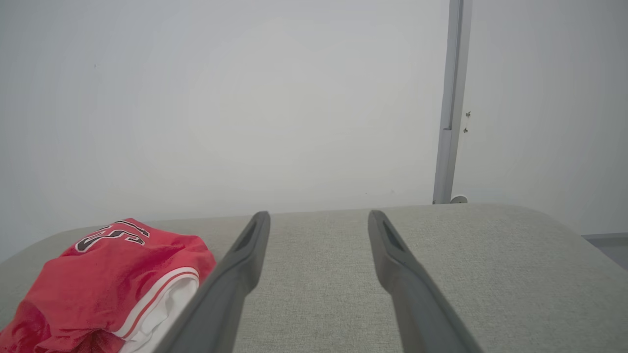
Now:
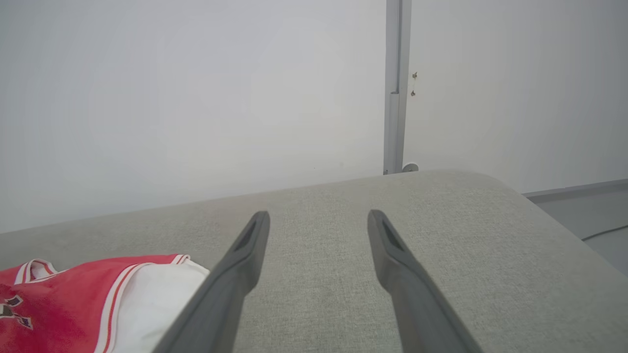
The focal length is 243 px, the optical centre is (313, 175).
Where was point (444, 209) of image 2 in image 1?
[499, 240]
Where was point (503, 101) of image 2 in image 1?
[558, 141]
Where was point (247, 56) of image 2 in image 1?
[317, 92]
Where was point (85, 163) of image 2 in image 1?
[171, 172]
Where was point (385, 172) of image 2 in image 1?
[434, 202]
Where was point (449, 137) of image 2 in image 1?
[501, 173]
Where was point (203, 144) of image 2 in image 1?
[269, 164]
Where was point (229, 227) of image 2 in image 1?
[298, 236]
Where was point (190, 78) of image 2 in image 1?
[267, 108]
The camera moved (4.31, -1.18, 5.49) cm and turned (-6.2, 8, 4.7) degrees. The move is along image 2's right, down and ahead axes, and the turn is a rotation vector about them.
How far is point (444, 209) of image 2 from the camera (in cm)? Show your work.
In image 1: (499, 240)
Lens distortion: small
Without the rotation = (499, 240) rotated by (6.2, -8, -4.7) degrees = (450, 196)
Shift in y = 196 − 209 = -13 px
Pixels from centre = 196 − 175 = 21 px
Depth = (focal length × move down − pixels from centre × move ahead) ÷ shift = (243 × (-1.18) − 21 × 5.49) ÷ (-13) = (-286.74 − 115.29) ÷ (-13) = -402.03 ÷ (-13) = 30.9 cm
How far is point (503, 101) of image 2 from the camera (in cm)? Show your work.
In image 1: (558, 141)
Lens distortion: too large to triangulate
Estimated depth ≈ 56.9 cm
